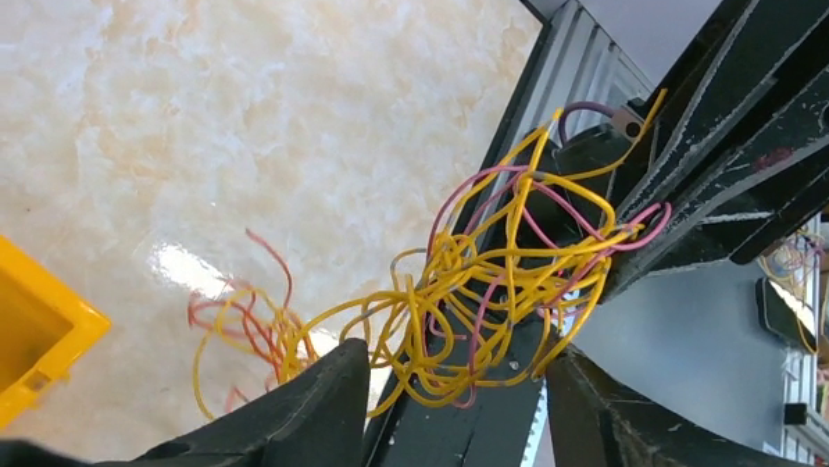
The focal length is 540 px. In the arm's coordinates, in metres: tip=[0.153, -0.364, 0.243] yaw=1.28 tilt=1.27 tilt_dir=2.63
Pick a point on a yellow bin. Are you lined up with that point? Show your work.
Yellow bin: at (35, 338)
Where the gripper would land if it went straight down: (246, 411)
Error right in the image ~ -0.111 m
Error up in the image ~ 0.028 m
Image right, in the arm's axes = (cos(yaw), sin(yaw)) = (cos(1.28), sin(1.28)) = (0.287, 0.958)
Image up, in the arm's axes = (-sin(yaw), cos(yaw)) = (-0.958, 0.287)
Move = error right * image right + error up * image up = -0.111 * (0.287, 0.958) + 0.028 * (-0.958, 0.287) = (-0.059, -0.098) m
Goal = tip + move = (0.153, -0.364) + (-0.059, -0.098) = (0.094, -0.462) m
Length of the move = sqrt((-0.059)**2 + (-0.098)**2) = 0.114 m
Lined up (within 0.02 m)? 0.114 >= 0.02, so no
